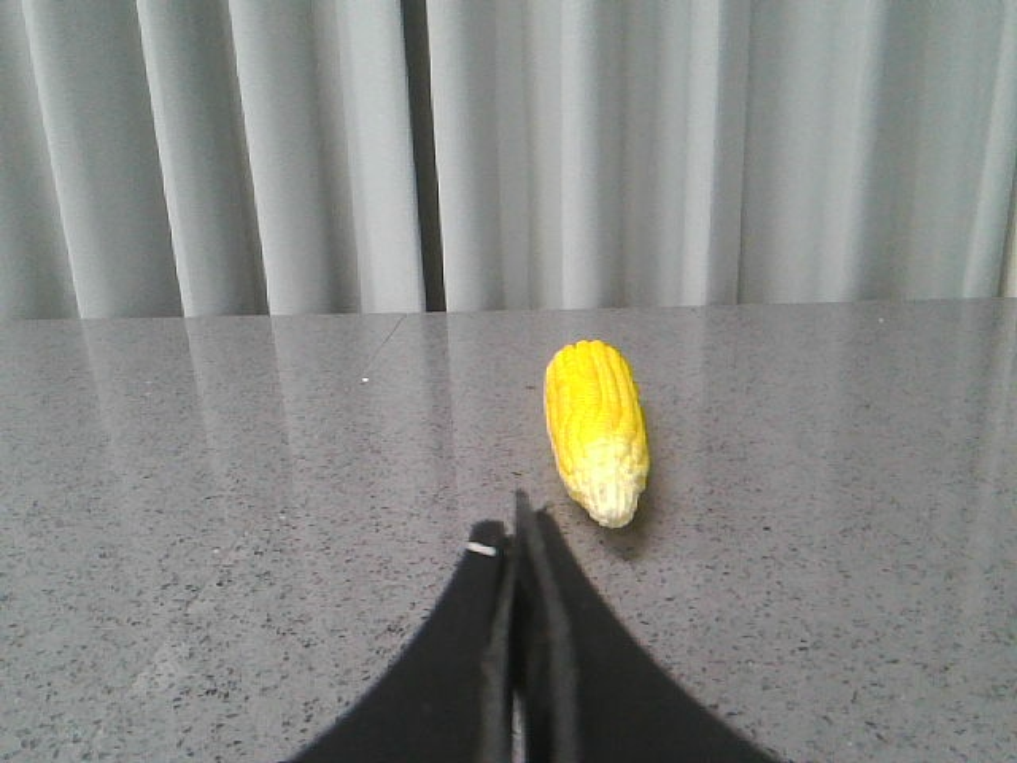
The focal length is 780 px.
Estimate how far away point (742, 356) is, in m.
0.588
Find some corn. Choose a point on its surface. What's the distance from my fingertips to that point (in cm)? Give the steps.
Where the fingertips would meet: at (523, 577), depth ≈ 11.7 cm
Corn: at (596, 426), depth ≈ 35.7 cm
Forward = object depth - fingertip depth = 35.7 - 11.7 = 24.0 cm
Right of the fingertips ≈ 4.0 cm
Down from the fingertips ≈ -0.3 cm
Total distance = √(forward² + right² + down²) = √(24.0² + 4.0² + (-0.3)²) = 24.3 cm
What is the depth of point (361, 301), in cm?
79.0
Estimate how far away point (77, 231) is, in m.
0.751
